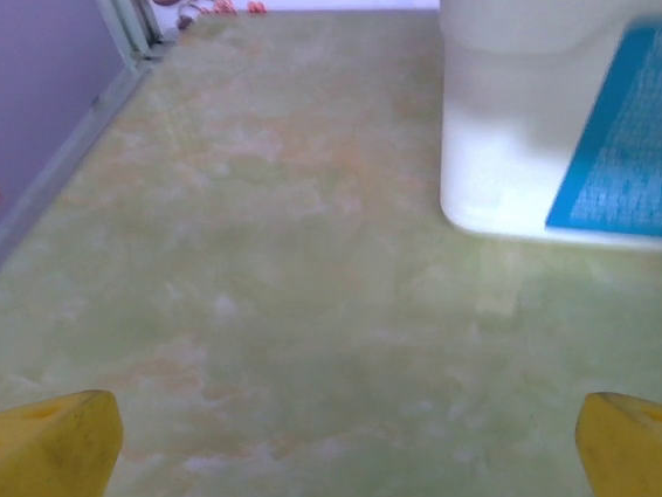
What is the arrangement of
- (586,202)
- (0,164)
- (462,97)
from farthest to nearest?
(0,164)
(586,202)
(462,97)

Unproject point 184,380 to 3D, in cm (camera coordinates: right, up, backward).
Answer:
(-6.3, -5.7, -19.9)

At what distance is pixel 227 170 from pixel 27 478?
9.11 inches

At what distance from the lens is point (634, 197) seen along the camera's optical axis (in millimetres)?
186

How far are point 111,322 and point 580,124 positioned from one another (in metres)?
0.22

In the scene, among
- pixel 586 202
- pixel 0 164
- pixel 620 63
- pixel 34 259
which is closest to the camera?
pixel 620 63

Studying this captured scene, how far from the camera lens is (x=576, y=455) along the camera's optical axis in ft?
0.54

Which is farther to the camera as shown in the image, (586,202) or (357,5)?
(357,5)

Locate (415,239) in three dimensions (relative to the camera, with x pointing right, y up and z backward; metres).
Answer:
(0.044, 0.005, -0.237)

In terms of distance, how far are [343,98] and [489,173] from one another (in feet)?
0.52

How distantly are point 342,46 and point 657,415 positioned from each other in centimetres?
35.6

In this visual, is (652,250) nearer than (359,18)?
Yes

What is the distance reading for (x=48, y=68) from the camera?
368 mm

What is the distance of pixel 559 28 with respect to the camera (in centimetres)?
13.7

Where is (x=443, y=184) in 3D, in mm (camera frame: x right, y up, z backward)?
(56, 32, -224)

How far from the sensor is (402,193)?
25.9 centimetres

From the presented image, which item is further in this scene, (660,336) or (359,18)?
(359,18)

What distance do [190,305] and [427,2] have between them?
339mm

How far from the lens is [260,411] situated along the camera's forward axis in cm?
18.7

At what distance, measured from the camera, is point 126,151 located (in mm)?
307

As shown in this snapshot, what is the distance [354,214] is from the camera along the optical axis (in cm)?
25.2

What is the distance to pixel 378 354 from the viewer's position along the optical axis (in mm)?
198

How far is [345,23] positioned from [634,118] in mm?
298
